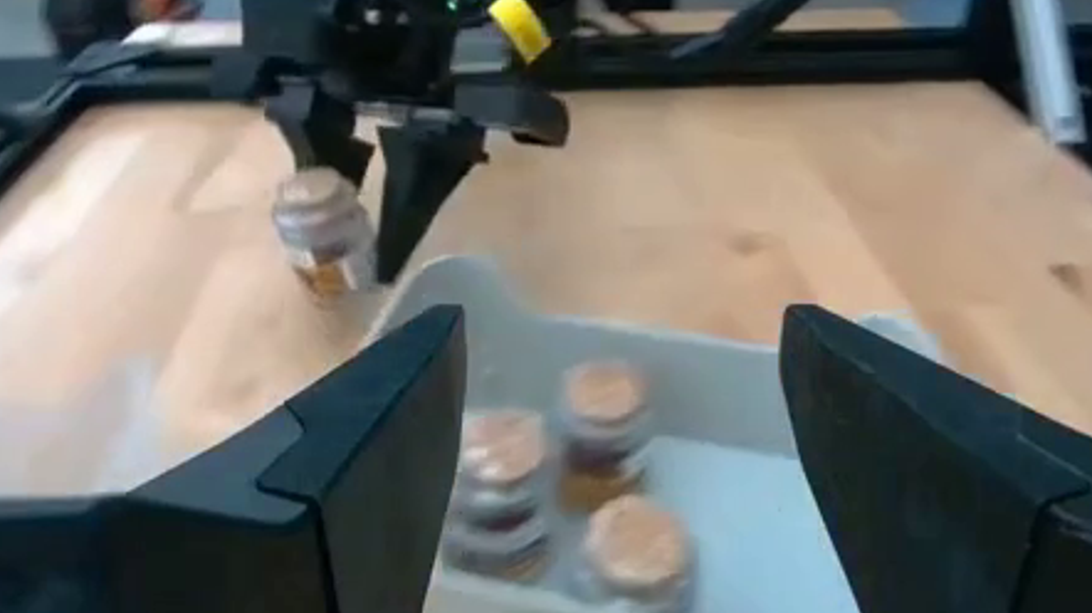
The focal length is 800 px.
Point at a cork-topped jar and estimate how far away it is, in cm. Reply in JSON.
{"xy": [495, 537], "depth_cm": 26.0}
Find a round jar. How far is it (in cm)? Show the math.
Location: (319, 213)
Opposite edges: (298, 171), (352, 290)
Size in the image = sqrt((352 - 298)^2 + (290 - 171)^2) = 131 px
True size: about 6.5 cm
Depth = focal length * true size / size in the image = 800 * 6.5 / 131 = 39.7 cm
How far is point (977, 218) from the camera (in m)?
0.488
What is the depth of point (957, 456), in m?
0.068
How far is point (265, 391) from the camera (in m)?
0.370
